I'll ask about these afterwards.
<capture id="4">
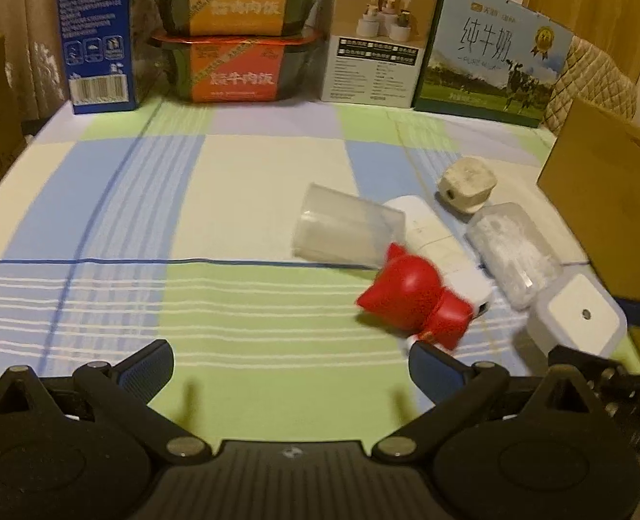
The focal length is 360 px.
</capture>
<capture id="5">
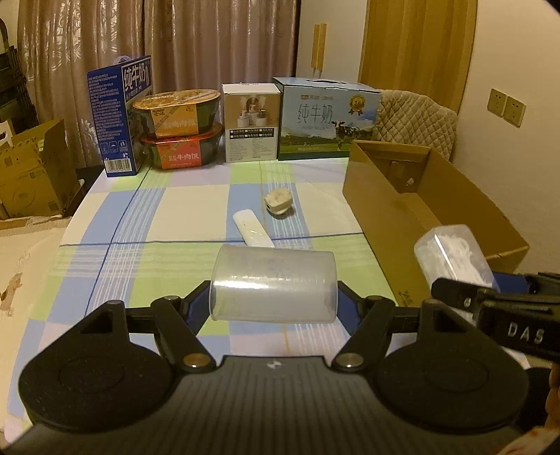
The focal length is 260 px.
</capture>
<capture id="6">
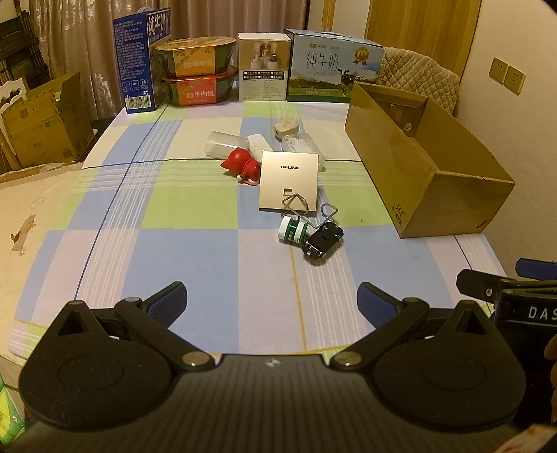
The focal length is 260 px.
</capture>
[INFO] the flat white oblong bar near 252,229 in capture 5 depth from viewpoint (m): 0.437
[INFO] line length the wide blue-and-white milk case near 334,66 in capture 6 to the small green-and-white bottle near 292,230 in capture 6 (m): 0.533
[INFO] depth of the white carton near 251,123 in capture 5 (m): 0.584
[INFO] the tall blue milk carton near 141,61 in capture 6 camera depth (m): 0.491
